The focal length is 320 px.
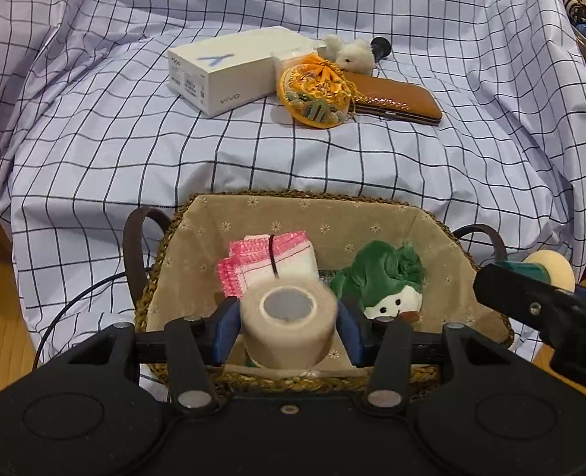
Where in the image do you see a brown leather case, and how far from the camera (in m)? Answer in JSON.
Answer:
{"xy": [396, 99], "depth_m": 0.361}

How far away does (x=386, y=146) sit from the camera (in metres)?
0.314

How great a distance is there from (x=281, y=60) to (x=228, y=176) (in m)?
0.148

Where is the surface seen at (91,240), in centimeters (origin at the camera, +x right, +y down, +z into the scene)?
(-20.2, 0.4, 27.8)

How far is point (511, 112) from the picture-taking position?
0.387 m

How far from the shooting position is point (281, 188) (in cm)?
28.9

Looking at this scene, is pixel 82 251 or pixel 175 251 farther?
pixel 82 251

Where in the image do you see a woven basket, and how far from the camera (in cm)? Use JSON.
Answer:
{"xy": [439, 224], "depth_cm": 28.1}

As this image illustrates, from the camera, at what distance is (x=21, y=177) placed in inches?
10.08

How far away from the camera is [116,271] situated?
0.933 feet

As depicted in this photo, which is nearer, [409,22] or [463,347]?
[463,347]

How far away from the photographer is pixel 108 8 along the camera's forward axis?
0.384 m

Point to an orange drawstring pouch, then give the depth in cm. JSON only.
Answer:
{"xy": [314, 94], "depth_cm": 29.2}

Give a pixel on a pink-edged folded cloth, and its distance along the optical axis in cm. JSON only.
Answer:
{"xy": [271, 258], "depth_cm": 25.8}

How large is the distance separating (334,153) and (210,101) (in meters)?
0.138

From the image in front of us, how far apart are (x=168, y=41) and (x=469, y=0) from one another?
0.554m

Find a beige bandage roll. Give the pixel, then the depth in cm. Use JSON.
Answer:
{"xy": [289, 324], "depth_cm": 12.1}

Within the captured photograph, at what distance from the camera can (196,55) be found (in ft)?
0.977

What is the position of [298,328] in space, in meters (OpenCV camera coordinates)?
(0.002, 0.034, 0.120)

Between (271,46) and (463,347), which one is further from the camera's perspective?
(271,46)

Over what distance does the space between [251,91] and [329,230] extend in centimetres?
17.9

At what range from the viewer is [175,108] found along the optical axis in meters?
0.319

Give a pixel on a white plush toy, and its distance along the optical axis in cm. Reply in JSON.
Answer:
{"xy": [353, 53], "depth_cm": 37.2}
